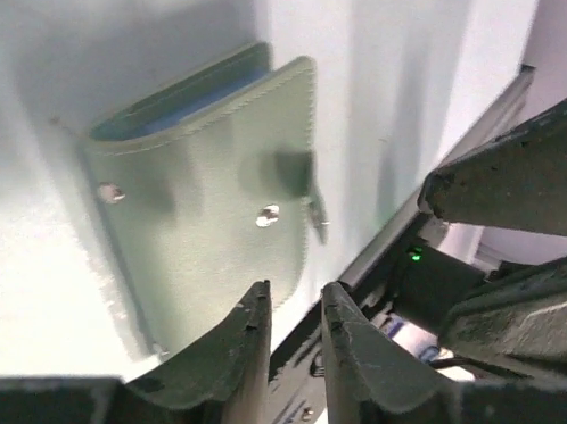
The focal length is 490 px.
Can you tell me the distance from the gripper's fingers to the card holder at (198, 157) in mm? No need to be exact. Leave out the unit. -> 49
